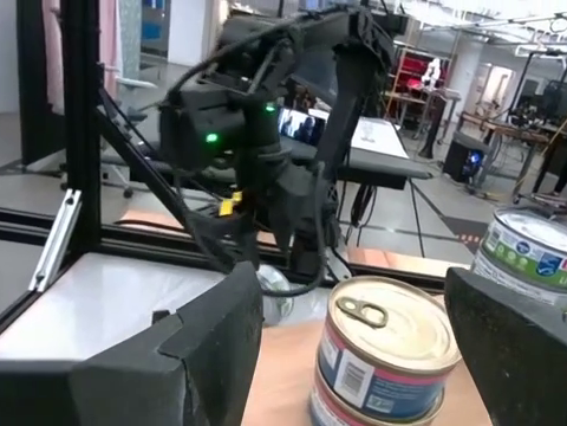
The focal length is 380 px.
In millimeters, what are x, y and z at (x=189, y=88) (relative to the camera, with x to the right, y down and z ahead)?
(-84, -114, 358)

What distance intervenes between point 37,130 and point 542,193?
5.322m

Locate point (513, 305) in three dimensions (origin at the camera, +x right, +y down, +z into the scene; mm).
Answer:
(47, 19, 72)

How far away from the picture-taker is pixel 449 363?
0.197 m

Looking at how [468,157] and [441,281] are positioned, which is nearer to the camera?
[441,281]

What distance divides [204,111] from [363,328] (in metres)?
0.247

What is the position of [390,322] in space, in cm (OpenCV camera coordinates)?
(6.5, 6.6, 22.3)

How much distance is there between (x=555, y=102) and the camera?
3.991 meters

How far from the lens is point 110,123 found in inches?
22.58

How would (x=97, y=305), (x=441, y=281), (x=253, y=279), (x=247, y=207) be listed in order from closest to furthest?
(x=253, y=279) → (x=247, y=207) → (x=97, y=305) → (x=441, y=281)

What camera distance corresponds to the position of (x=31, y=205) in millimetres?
2432

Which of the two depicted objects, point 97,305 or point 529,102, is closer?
point 97,305

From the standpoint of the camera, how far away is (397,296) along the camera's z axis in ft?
0.814

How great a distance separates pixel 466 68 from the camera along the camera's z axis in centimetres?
478.7

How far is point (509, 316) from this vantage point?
0.071 metres

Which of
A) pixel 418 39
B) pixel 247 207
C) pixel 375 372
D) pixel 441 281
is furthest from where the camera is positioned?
pixel 418 39

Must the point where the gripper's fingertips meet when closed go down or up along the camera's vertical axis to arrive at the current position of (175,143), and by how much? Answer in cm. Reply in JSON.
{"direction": "up", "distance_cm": 8.3}

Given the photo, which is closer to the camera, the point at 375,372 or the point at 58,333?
the point at 375,372

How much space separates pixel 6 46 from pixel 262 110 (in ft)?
14.160

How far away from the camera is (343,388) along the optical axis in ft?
0.698

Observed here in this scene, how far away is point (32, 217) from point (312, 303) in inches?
19.67

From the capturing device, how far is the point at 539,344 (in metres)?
0.063

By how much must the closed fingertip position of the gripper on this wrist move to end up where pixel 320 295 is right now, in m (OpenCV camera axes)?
(0.044, 0.123, 0.549)

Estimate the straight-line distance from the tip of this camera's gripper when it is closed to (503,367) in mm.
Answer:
43

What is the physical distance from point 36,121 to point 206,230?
3314 millimetres

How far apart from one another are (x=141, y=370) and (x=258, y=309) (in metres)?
0.050

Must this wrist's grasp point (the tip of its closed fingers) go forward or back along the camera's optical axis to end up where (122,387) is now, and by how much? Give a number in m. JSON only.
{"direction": "back", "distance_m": 0.063}
